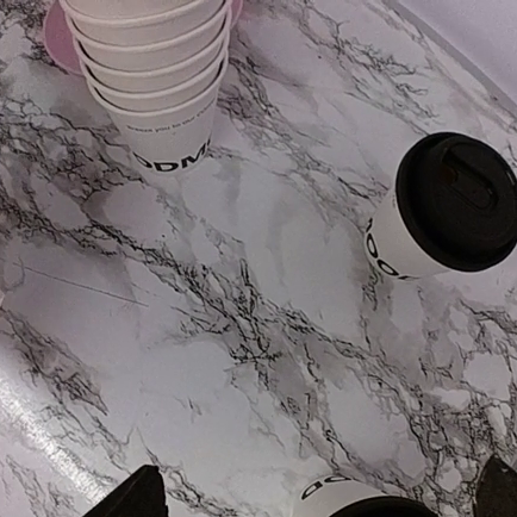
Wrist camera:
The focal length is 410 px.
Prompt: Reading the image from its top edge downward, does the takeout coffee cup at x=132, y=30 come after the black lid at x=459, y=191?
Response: no

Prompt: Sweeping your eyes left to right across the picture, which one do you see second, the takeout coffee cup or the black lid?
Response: the black lid

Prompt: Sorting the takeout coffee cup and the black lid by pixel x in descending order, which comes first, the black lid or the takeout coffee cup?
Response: the black lid

